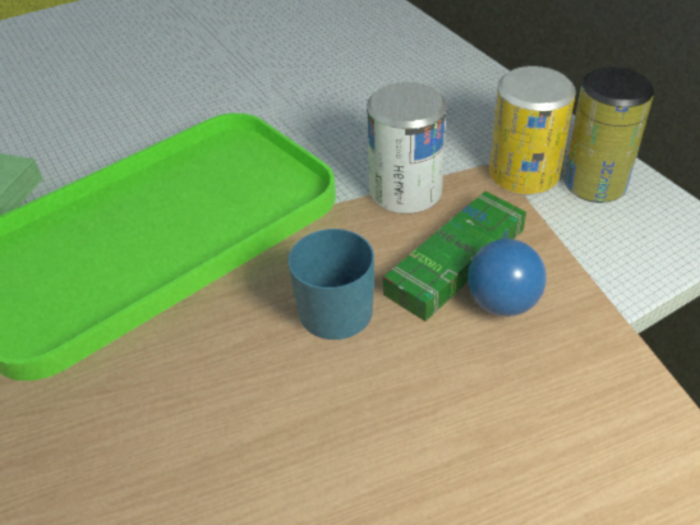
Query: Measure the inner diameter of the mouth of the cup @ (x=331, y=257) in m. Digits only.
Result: 0.066
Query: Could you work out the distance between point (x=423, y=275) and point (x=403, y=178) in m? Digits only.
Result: 0.109
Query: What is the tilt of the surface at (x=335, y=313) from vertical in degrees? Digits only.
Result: 3
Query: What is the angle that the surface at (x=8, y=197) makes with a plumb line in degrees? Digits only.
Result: 1
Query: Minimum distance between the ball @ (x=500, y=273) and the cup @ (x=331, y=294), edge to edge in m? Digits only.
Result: 0.080
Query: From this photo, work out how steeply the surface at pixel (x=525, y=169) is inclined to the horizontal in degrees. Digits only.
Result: 90
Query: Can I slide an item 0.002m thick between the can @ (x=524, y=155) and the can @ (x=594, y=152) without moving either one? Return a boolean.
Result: True
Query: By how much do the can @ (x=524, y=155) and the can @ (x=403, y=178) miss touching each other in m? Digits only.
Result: 0.054
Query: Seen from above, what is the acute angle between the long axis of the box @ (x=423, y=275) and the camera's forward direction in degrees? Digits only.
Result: 45
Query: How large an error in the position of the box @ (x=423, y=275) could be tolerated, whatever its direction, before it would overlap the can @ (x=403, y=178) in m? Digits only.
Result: 0.039
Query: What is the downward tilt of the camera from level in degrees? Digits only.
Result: 45
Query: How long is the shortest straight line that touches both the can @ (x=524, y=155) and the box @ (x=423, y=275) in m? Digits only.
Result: 0.035
